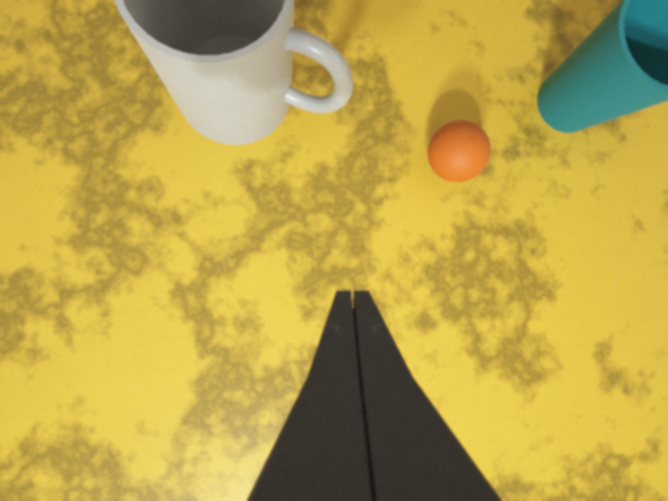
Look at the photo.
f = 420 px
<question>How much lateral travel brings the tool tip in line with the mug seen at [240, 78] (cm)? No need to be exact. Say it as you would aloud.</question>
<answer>five centimetres to the left</answer>
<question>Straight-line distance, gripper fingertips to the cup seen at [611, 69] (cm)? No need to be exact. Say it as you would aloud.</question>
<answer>twenty-two centimetres</answer>
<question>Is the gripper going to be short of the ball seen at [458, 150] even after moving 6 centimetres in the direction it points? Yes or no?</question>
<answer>yes</answer>
